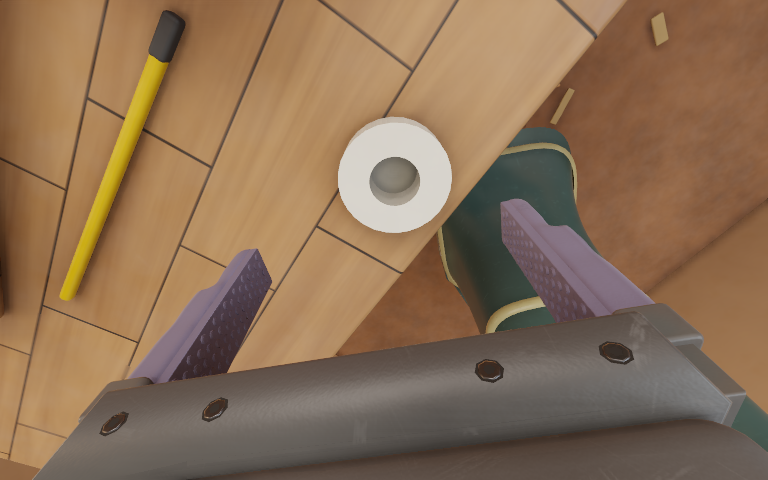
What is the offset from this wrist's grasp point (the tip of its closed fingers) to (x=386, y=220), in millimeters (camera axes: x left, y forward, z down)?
(-4, 93, -16)

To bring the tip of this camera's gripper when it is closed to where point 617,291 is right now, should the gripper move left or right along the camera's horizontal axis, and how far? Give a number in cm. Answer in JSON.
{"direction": "right", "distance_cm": 6.1}

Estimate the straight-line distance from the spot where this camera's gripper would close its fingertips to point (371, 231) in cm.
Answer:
12.7

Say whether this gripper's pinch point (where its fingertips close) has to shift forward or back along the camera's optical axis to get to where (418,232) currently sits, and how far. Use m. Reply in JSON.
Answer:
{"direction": "forward", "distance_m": 0.127}

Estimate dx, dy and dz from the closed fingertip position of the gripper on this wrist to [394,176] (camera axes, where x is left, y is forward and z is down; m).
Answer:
(-0.010, 0.104, -0.051)

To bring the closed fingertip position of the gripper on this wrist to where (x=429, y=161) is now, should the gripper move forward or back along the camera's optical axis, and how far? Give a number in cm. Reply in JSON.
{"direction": "forward", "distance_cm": 7.2}

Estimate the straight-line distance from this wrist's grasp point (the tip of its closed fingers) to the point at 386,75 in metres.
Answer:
0.133

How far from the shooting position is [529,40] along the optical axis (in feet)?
0.700

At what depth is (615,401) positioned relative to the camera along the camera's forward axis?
0.157ft

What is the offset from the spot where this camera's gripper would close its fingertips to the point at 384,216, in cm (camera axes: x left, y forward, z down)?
(-0.3, 9.1, -1.9)

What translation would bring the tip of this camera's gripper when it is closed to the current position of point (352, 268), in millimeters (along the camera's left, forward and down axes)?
(26, 144, 24)

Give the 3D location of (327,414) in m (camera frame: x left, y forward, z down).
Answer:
(0.010, 0.055, 0.029)

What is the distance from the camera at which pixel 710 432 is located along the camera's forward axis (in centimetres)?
4.2

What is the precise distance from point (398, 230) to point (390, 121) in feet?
0.257

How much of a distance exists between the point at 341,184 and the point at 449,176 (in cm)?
7.6

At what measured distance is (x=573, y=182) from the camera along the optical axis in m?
0.820

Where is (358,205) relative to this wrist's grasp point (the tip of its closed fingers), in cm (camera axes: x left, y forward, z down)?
(1.6, 8.7, -2.7)

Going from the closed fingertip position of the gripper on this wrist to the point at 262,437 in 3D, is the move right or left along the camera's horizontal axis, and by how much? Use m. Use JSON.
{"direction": "left", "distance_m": 0.018}

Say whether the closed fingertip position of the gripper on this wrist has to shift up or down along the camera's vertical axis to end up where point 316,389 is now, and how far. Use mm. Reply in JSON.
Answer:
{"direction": "down", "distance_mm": 26}

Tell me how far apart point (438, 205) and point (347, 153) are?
0.075 metres
